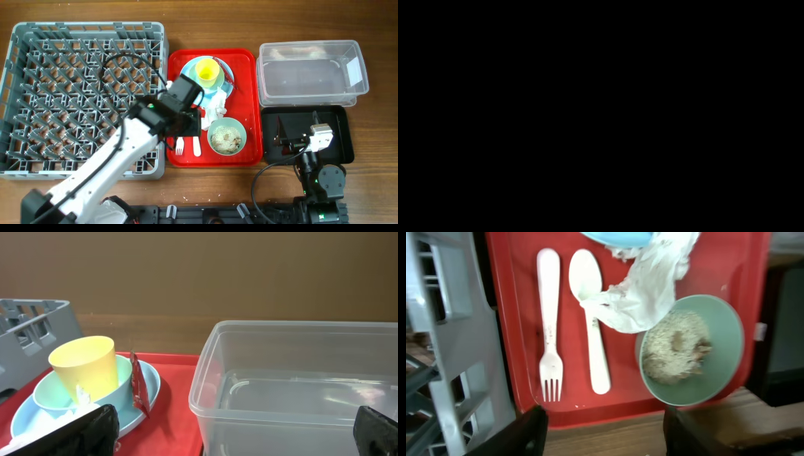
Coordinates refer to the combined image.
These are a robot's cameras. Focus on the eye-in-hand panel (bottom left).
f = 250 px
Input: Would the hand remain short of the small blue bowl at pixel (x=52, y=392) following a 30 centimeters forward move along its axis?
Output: No.
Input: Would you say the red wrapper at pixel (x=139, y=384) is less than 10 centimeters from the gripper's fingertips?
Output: No.
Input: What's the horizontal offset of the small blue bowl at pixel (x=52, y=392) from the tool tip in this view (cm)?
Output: Left: 24.2 centimeters.
